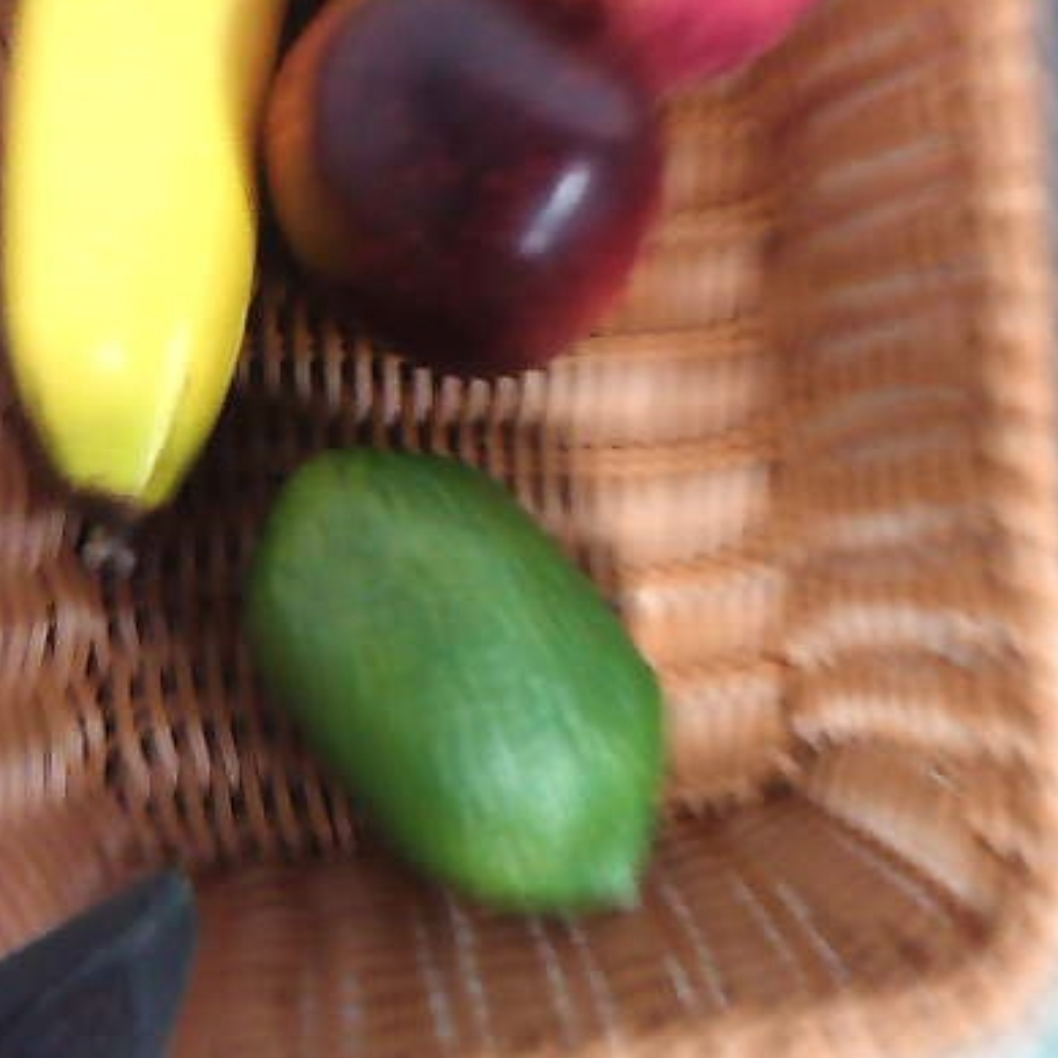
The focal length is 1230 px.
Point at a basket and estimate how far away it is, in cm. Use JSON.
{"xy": [852, 632], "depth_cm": 23.8}
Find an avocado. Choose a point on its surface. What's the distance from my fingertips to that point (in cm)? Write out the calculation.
Where the fingertips would meet: pixel (663, 898), depth ≈ 12.3 cm
Avocado: pixel (458, 678), depth ≈ 19.4 cm
Forward = object depth − fingertip depth = 19.4 − 12.3 = 7.1 cm
Right of the fingertips ≈ -3.2 cm
Down from the fingertips ≈ -1.8 cm
Straight-line distance = √(forward² + right² + down²) = √(7.1² + (-3.2)² + (-1.8)²) = 8.0 cm
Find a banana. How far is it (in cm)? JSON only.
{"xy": [131, 194], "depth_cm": 19.2}
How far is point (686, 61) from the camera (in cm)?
20.4
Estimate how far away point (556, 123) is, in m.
0.19
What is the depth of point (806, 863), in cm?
23.5
